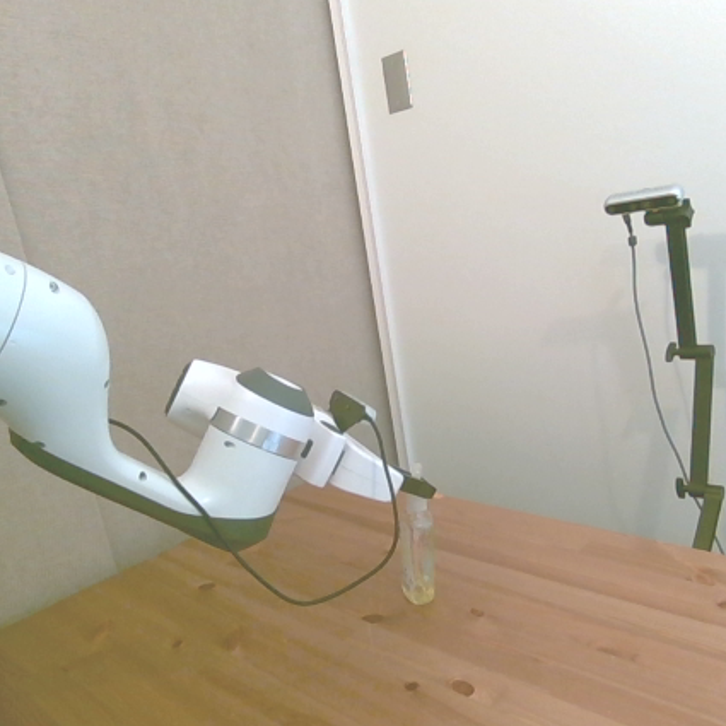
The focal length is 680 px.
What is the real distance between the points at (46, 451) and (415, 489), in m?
0.453
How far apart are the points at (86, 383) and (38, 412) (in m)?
0.039
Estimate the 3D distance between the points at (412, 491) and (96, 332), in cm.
45.7
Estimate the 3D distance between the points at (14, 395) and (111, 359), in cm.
7.4
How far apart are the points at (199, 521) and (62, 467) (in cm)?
13.6
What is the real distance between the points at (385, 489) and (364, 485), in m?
0.024
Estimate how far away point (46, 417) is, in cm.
51.1
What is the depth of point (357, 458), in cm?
74.8
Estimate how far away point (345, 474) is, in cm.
74.8
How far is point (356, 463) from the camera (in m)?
0.748
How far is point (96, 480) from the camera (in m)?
0.561
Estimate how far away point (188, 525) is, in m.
0.631
